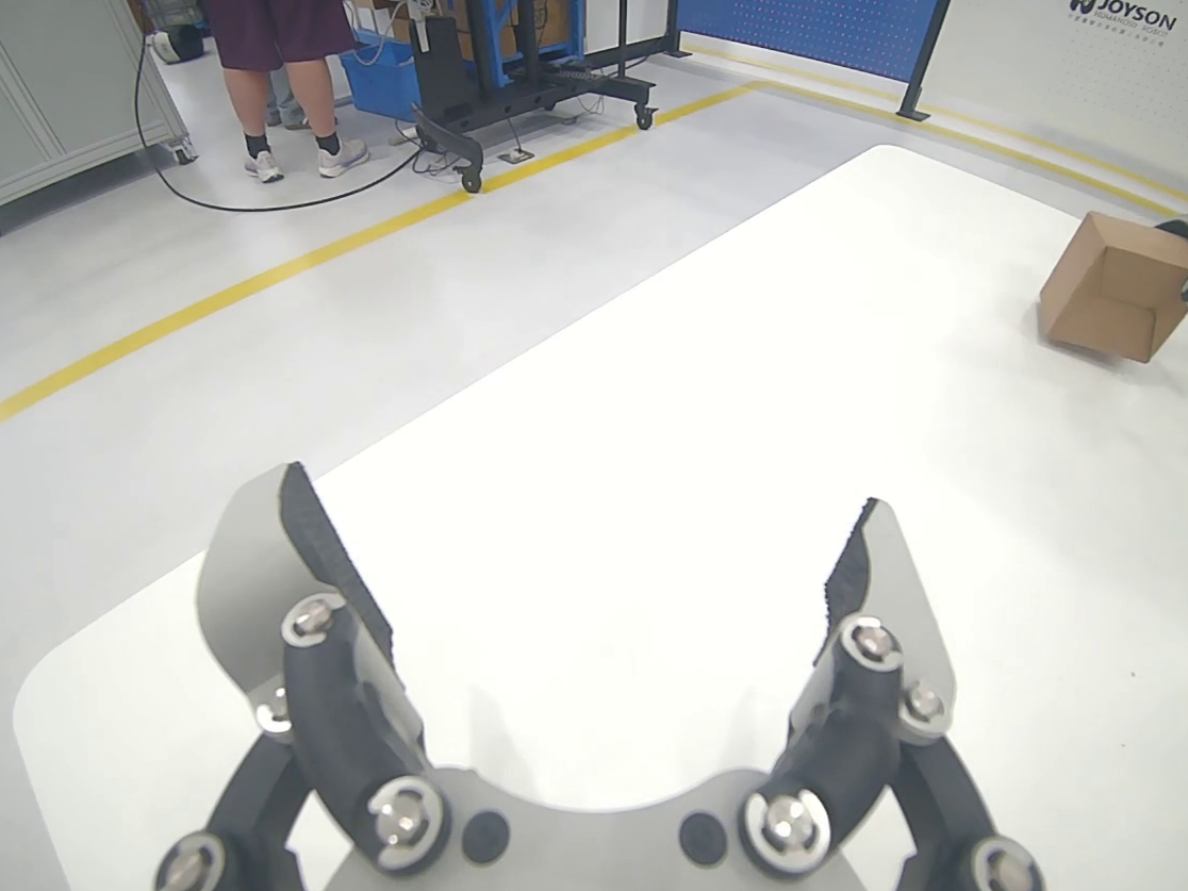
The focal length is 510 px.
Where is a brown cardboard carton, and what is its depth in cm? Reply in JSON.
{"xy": [1112, 296], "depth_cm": 36.4}
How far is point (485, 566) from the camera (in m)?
0.276
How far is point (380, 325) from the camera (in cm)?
140.1
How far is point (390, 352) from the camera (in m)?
1.329
